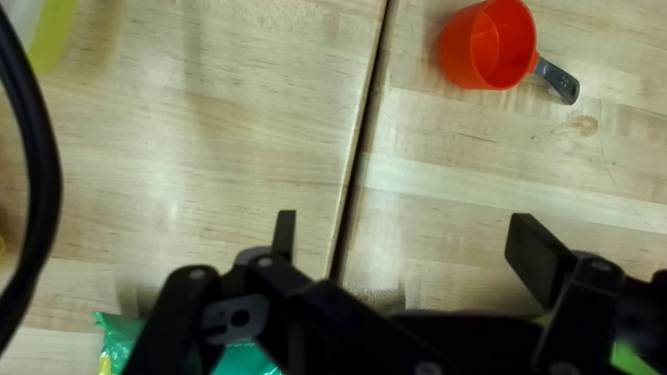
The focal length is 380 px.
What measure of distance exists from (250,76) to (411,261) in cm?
19.1

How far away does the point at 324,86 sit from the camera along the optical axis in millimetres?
283

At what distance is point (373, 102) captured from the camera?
0.295 m

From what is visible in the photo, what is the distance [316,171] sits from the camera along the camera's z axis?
290 mm

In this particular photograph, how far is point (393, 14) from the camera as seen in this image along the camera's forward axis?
0.942ft

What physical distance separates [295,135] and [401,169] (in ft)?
0.287

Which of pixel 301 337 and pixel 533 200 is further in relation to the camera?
pixel 533 200

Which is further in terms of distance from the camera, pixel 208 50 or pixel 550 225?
pixel 550 225

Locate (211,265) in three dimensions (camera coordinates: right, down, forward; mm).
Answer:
(-91, 58, 285)

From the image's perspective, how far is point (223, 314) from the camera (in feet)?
0.362

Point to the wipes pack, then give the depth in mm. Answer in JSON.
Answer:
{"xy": [122, 334], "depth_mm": 244}

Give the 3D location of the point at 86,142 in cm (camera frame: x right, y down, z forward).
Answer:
(-16.7, -3.0, 25.9)

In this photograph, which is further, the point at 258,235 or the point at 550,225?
the point at 550,225

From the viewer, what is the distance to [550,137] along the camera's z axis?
32.2 cm

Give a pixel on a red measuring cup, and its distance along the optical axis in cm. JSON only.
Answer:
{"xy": [490, 47], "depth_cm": 30.0}

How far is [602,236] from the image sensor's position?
1.132 feet

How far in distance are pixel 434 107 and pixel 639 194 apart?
0.214 meters

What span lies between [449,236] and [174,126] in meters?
0.229

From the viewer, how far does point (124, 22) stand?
0.253 m
